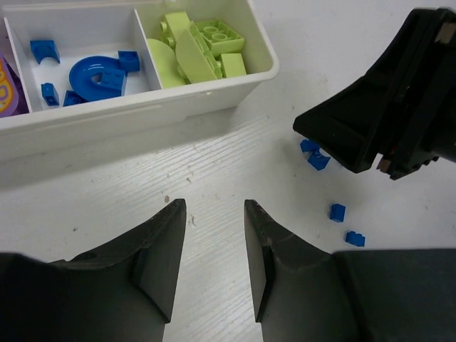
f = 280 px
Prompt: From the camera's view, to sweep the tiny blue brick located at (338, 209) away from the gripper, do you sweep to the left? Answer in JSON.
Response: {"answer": "no"}

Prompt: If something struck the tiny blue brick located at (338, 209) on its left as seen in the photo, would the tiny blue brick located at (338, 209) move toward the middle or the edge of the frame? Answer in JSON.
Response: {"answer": "the edge"}

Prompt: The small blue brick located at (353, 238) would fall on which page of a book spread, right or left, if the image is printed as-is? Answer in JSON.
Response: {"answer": "right"}

